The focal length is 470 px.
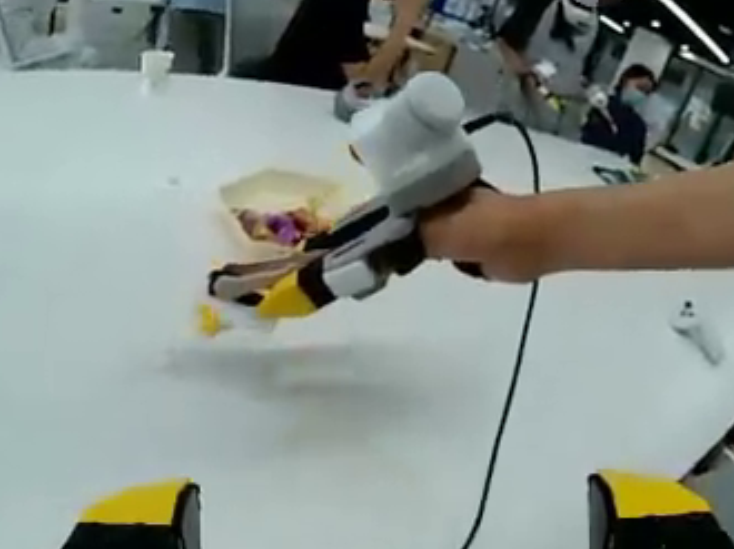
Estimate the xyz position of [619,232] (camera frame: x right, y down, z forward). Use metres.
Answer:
(0.154, -0.025, 0.259)

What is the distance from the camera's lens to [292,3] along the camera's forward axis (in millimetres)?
1458

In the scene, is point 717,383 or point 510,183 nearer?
point 717,383

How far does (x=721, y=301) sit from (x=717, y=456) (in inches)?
17.92

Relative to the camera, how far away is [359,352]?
1.465ft

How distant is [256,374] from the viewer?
0.389m

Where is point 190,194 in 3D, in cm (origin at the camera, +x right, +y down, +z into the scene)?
(-23.6, -10.5, 59.2)

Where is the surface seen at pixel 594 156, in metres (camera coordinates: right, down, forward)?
(0.876, -0.452, 1.628)

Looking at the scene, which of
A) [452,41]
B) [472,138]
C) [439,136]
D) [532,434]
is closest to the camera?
[439,136]

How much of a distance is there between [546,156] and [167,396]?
1.308 meters

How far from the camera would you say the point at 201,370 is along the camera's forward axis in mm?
374

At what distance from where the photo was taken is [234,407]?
35.5 cm

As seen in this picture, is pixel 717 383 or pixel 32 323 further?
pixel 717 383

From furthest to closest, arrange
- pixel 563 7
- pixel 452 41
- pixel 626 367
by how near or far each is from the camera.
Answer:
pixel 452 41, pixel 563 7, pixel 626 367

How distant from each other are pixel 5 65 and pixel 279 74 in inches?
49.77

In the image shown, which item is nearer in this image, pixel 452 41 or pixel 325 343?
pixel 325 343

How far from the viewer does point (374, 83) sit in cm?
104.7

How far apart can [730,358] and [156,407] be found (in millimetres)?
878

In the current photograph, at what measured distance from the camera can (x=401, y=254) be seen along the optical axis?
29.9cm

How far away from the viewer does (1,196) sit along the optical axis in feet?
1.520

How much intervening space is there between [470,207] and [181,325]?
277 millimetres

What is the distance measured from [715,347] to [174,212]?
0.846m

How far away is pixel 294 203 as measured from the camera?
64.0 centimetres
